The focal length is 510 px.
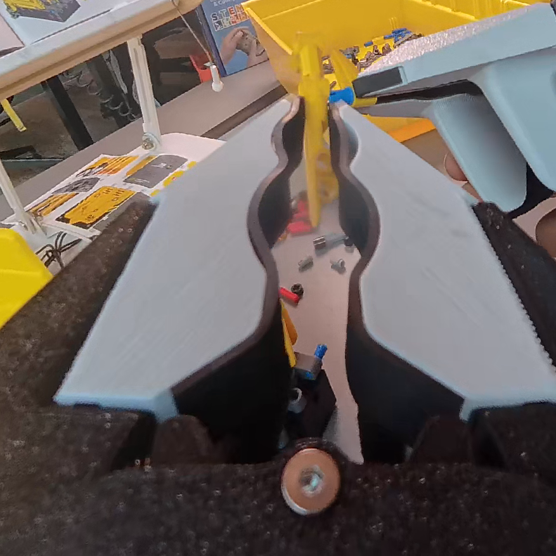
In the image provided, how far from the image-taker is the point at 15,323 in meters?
0.081

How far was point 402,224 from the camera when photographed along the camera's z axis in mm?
90

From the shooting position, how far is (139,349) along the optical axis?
2.99 inches

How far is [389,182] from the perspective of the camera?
0.098 metres

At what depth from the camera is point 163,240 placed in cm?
9.0

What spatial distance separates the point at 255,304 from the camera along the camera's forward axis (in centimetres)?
8.0

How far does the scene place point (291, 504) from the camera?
0.058m

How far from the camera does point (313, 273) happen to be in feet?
1.125

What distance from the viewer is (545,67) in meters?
0.143
